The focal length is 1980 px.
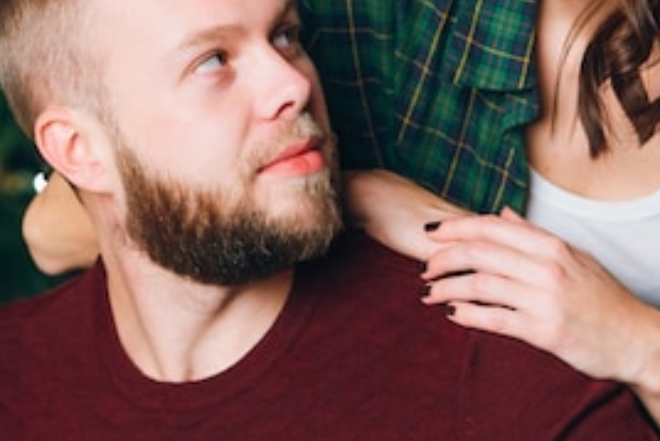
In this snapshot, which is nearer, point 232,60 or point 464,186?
point 232,60

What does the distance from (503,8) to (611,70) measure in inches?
4.8

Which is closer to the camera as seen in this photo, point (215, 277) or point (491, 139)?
point (215, 277)

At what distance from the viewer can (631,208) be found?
1.81 m

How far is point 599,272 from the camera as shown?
61.4 inches

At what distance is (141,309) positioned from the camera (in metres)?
1.59

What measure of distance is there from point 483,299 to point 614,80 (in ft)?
1.19

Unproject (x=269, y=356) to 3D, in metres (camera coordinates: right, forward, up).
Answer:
(-0.05, 1.54, -0.10)

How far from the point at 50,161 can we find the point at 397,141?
405 mm

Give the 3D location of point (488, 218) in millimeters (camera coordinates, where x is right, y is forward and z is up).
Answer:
(126, 1567, 2)

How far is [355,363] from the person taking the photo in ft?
5.01

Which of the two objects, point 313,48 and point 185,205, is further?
point 313,48

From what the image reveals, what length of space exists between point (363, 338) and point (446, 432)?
11cm

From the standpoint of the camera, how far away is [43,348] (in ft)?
5.36

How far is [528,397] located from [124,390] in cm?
32

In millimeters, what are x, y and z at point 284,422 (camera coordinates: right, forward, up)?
(-34, 1511, -153)

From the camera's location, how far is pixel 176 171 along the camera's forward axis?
4.97 feet

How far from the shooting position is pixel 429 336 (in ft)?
5.00

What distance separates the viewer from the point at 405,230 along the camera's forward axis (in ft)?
5.34

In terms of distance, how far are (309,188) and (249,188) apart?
0.04 m

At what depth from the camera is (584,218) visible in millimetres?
1810
